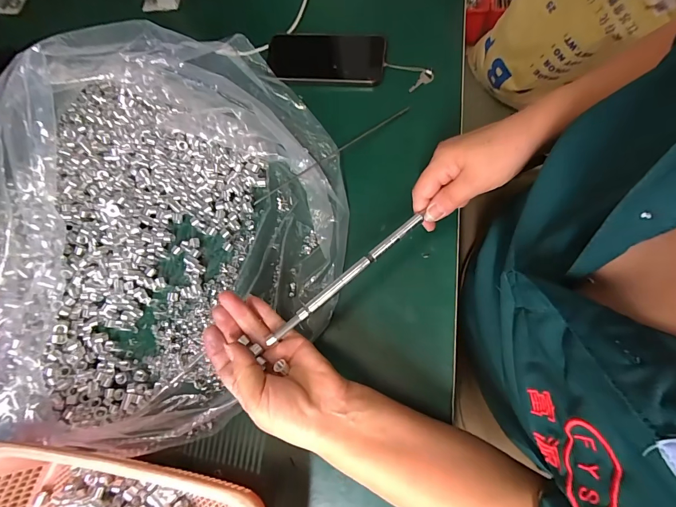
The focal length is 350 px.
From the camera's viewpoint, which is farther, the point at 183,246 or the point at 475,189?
the point at 183,246

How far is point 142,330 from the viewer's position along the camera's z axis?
400mm

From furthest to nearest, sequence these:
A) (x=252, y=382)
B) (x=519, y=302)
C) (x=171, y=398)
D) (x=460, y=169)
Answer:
(x=171, y=398) > (x=460, y=169) > (x=252, y=382) > (x=519, y=302)

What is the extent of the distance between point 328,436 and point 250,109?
1.253 ft

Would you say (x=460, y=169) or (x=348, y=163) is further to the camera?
(x=348, y=163)

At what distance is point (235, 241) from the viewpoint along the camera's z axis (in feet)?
1.356

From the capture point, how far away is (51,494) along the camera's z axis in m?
0.348

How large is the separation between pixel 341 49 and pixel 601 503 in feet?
1.662

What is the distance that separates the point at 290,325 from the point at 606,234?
0.808 ft

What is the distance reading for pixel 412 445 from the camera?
275 millimetres

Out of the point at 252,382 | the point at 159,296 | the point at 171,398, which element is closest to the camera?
the point at 252,382

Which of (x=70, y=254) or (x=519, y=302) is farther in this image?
(x=70, y=254)

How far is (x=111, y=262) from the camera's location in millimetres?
410

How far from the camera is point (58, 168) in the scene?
1.442 feet

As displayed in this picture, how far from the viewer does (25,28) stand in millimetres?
674

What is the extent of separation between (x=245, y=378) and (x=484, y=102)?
1.276 metres

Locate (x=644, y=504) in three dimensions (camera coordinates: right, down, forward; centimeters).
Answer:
(14.1, 11.5, 15.9)

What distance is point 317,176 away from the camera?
41.7cm

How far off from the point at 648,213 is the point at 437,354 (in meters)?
0.230

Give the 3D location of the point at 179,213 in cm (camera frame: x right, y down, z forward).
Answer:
(-19.6, -4.9, 42.8)

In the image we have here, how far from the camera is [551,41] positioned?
94.7 cm

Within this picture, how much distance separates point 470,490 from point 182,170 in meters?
0.448

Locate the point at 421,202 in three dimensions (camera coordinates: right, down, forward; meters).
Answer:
(0.085, -0.052, 0.352)
